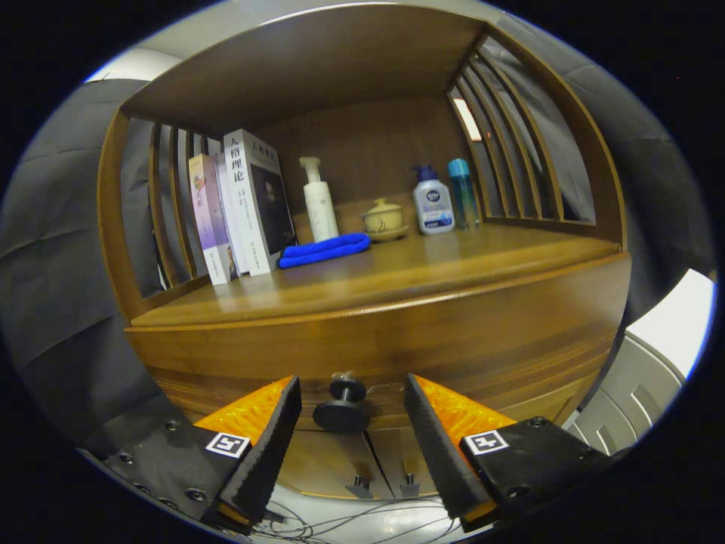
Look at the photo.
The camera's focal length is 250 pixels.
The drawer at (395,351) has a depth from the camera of 6.2 inches.
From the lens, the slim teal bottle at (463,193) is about 15.1 inches away.
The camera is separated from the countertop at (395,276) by 7.5 inches.
